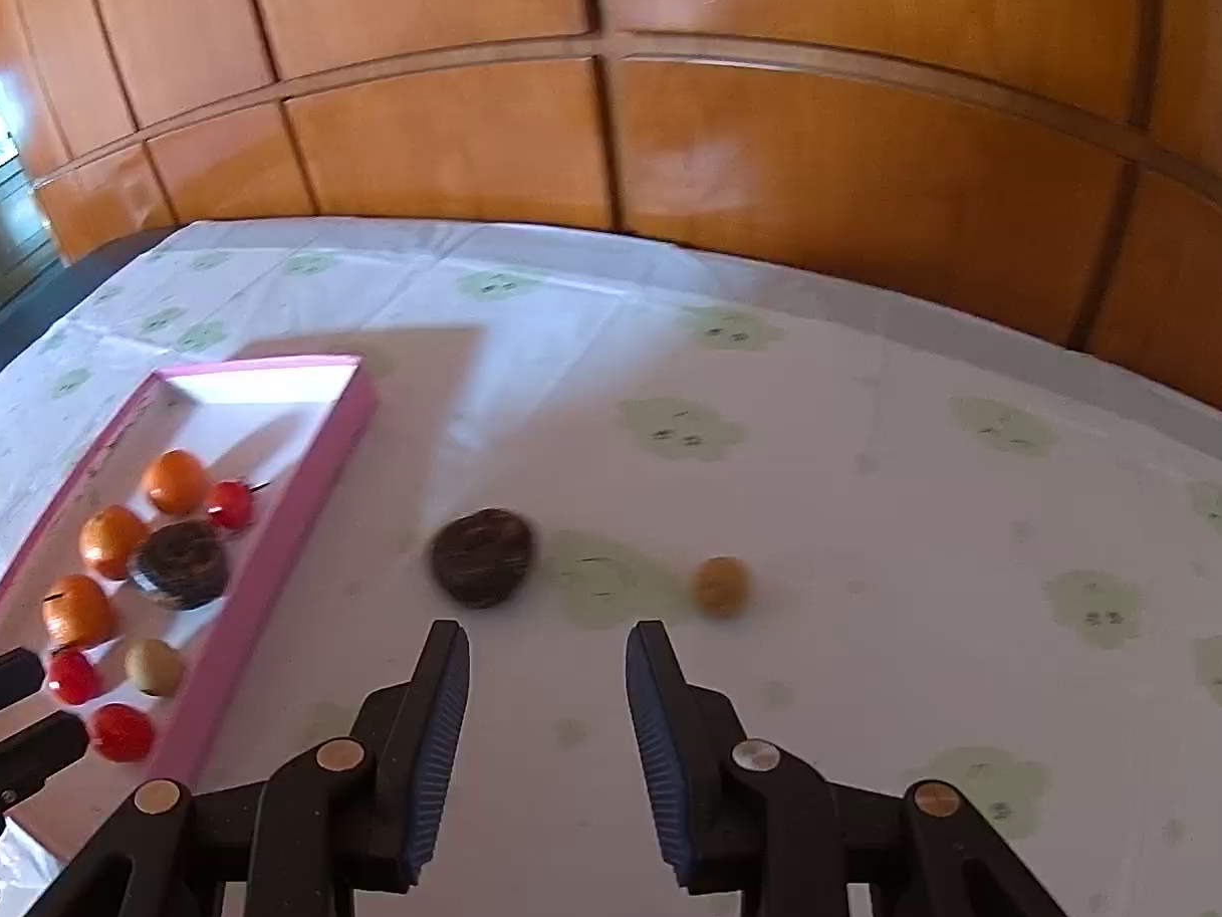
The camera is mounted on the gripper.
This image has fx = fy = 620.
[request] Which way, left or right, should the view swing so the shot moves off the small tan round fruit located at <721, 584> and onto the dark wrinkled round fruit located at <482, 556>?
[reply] Left
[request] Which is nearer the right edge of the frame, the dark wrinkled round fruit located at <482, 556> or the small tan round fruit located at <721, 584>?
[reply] The small tan round fruit
